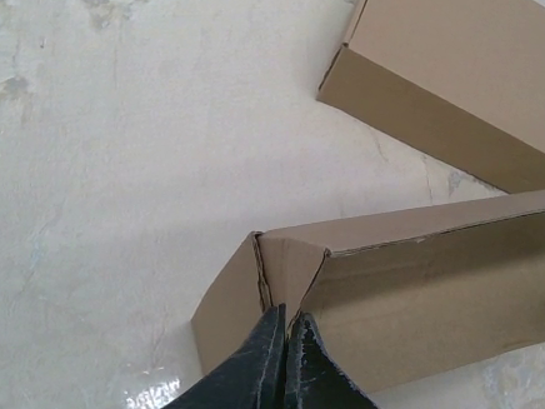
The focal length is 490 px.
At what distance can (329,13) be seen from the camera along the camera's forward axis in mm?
486

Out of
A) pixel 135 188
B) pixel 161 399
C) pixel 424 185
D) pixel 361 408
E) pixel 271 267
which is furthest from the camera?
pixel 424 185

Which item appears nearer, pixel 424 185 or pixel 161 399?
pixel 161 399

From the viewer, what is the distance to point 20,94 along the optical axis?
369 mm

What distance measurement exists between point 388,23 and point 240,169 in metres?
0.17

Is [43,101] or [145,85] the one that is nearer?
[43,101]

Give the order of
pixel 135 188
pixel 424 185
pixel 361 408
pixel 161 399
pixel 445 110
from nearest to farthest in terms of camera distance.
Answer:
pixel 361 408 < pixel 161 399 < pixel 135 188 < pixel 445 110 < pixel 424 185

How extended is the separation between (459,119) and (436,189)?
0.212 feet

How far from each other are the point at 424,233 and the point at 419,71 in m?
0.28

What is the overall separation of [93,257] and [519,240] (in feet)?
0.86

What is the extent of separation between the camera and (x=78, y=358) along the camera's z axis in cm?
30.3

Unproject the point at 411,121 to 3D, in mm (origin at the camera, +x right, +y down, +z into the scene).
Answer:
(121, -71, 418)

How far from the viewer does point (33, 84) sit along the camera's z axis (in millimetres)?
375

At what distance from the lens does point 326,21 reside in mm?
479

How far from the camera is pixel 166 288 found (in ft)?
1.10

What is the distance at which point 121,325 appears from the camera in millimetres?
317

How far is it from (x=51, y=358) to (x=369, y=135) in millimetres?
300

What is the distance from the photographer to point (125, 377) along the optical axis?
0.998 ft

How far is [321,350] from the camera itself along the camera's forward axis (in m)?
0.11

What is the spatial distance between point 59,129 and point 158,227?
0.10 metres

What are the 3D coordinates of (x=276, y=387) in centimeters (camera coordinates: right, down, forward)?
(0.1, 3.4, 8.9)

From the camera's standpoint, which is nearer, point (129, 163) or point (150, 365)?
point (150, 365)

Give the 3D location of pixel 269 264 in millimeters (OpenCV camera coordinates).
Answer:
(-1, 19, 157)
